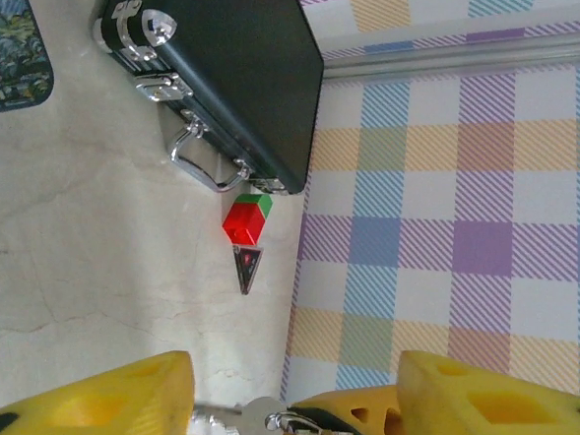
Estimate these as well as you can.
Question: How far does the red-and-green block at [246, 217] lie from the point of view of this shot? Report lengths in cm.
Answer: 44.1 cm.

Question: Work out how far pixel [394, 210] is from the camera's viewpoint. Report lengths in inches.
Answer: Pixel [394, 210] sits about 27.4 in away.

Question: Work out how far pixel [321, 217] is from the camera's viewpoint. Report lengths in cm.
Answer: Its depth is about 74.1 cm.

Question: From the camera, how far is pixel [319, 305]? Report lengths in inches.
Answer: The depth is 27.7 in.

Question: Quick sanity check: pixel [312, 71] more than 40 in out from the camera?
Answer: no

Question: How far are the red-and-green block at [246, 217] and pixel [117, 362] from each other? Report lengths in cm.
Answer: Roughly 20.0 cm.

